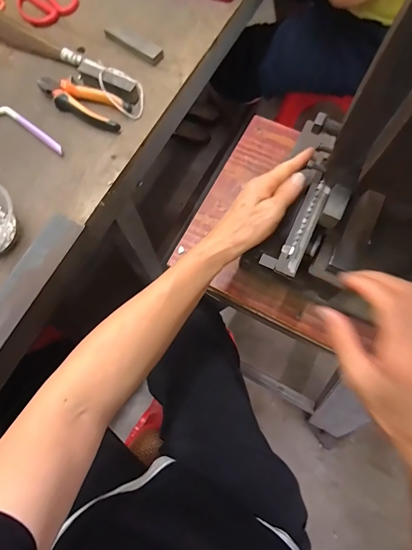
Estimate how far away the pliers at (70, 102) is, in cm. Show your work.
Opposite edges: (42, 77), (122, 111)
Real size across the view ≈ 13.3 cm
Size in the image = √((122 − 42)² + (111 − 77)²) = 87 px
Focal length ≈ 330 px
Depth = focal length × real size ÷ size in the image = 330 × 13.3 ÷ 87 = 50.4 cm
